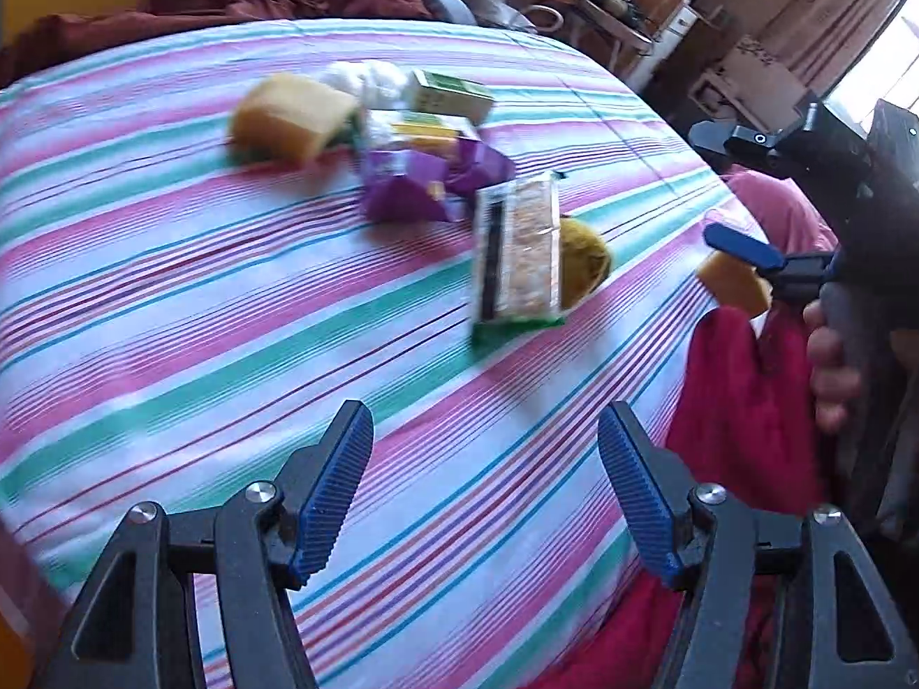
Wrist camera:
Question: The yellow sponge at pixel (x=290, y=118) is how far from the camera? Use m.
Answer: It's roughly 0.226 m from the lens.

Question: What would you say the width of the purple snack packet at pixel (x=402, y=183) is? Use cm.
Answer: Best guess: 4.9 cm.

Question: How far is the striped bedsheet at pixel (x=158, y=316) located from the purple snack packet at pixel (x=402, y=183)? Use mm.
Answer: Estimated: 152 mm.

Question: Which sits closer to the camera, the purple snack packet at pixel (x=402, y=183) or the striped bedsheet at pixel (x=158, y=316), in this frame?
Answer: Looks like the striped bedsheet.

